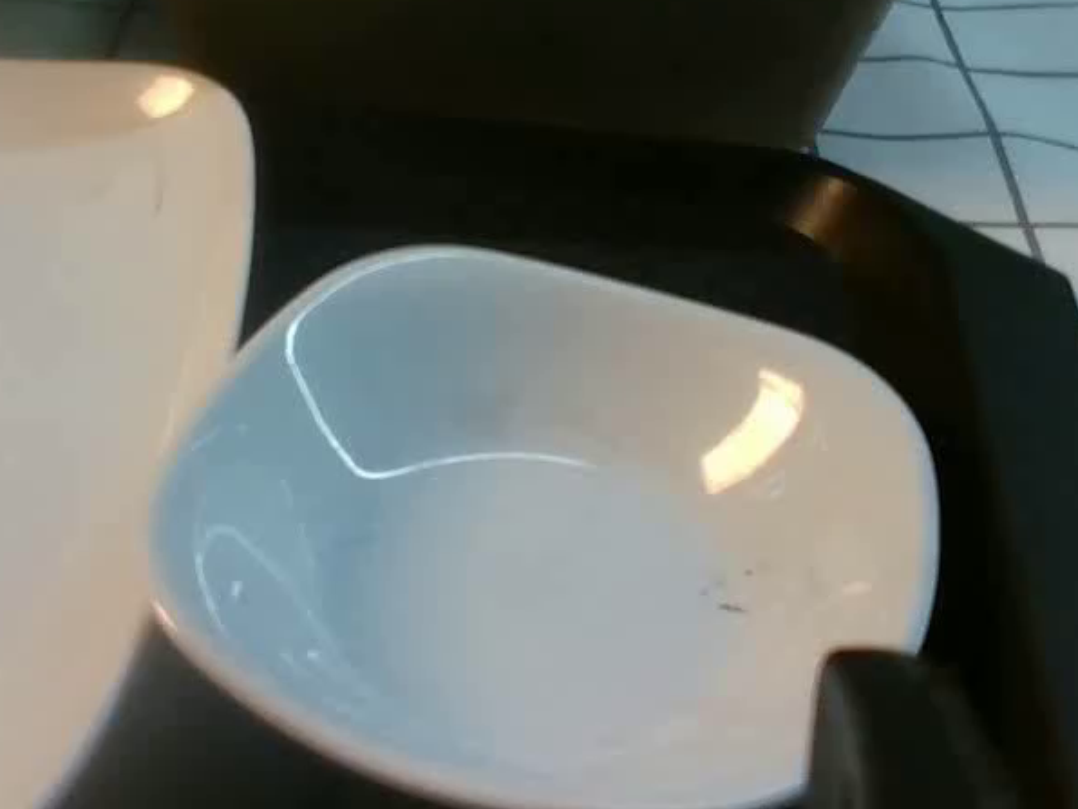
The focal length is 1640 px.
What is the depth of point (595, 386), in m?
0.33
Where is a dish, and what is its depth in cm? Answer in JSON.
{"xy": [548, 498], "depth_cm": 32.2}
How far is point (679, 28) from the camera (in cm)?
39.5
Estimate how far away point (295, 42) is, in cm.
40.7
